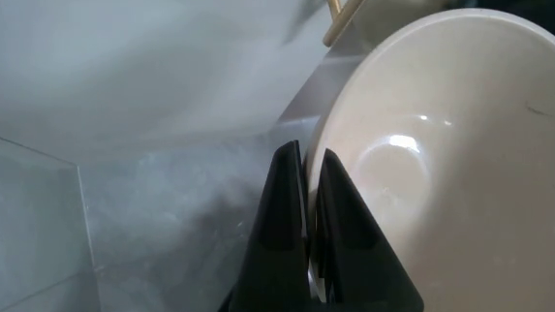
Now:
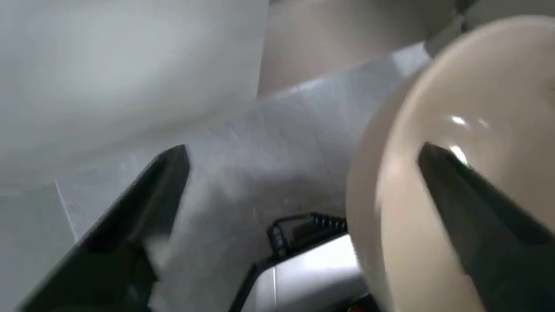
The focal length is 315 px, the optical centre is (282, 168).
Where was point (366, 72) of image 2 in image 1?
hidden
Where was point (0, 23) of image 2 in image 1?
[189, 55]
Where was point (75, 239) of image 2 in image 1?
[86, 226]
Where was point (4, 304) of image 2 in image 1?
[41, 264]
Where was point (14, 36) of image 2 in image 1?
[187, 61]
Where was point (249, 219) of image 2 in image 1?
[245, 225]
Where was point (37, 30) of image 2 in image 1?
[200, 60]
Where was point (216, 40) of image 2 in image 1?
[279, 78]
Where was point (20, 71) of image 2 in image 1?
[168, 80]
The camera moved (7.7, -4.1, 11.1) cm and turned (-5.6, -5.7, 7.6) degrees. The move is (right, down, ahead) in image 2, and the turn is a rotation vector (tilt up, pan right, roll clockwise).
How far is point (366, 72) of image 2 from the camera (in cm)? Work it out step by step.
Same point in image 1: hidden, so can't triangulate
Estimated depth ≈ 75.7 cm
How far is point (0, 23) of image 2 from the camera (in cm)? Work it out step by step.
Same point in image 1: (189, 55)
Lens distortion: too large to triangulate
Estimated depth ≈ 15.9 cm
